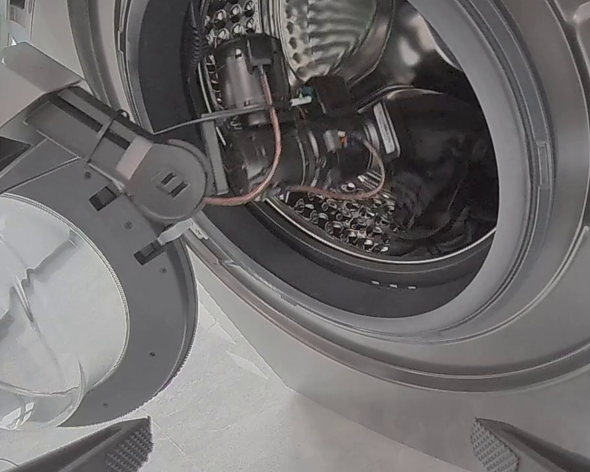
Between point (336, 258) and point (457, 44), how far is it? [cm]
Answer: Best guess: 26.8 cm.
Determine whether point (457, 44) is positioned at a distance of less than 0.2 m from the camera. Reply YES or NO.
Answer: YES
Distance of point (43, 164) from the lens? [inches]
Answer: Approximately 11.8 in.
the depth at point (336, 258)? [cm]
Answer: 35.8 cm.
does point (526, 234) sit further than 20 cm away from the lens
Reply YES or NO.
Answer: NO
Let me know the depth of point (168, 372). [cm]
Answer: 42.8 cm.
